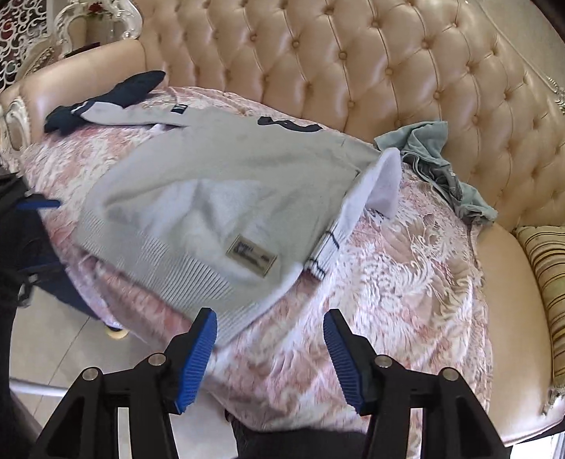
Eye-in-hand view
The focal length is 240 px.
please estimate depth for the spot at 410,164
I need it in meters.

Maybe 0.446 m.

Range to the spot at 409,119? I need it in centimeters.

51.0 cm.

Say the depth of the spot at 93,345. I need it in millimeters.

The spot at 93,345 sits about 488 mm away.

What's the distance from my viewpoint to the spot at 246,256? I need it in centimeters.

It's about 19.7 cm away.

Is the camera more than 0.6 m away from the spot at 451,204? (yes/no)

no

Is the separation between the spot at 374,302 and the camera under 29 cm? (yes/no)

yes

